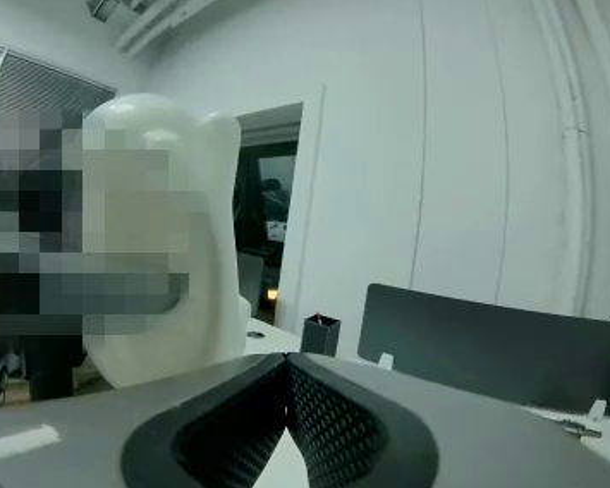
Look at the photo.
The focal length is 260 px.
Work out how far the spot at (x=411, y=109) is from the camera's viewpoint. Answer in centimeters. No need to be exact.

That's 92 cm.

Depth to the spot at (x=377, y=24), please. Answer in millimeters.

Roughly 982 mm.

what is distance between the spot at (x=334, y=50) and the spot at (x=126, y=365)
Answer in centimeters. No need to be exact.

It comes to 144 cm.

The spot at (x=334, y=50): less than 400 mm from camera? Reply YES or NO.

NO

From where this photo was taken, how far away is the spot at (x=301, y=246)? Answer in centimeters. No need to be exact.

Depth: 113 cm.

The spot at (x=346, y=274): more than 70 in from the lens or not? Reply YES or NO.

NO

